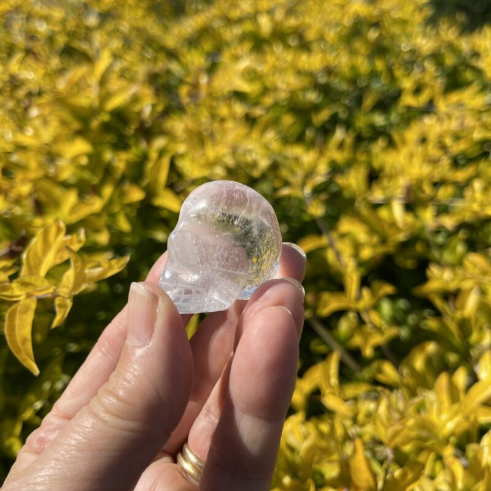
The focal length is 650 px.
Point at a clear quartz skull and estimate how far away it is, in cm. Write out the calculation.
Location: (221, 248)
Opposite edges: (181, 313), (254, 190)
Span in pixels = √((254 − 181)² + (313 − 190)²) = 143 px
Actual span ≈ 3.5 cm
Distance from the camera = focal length × actual span ÷ span in pixels = 650 × 3.5 ÷ 143 = 15.9 cm
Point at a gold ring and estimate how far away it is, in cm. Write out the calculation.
Location: (190, 464)
Opposite edges: (183, 447), (199, 483)
Span in pixels = √((199 − 183)² + (483 − 447)²) = 39 px
Actual span ≈ 1.1 cm
Distance from the camera = focal length × actual span ÷ span in pixels = 650 × 1.1 ÷ 39 = 18.3 cm
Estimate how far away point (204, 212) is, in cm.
16.0
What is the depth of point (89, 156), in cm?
22.7
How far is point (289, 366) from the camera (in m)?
0.15
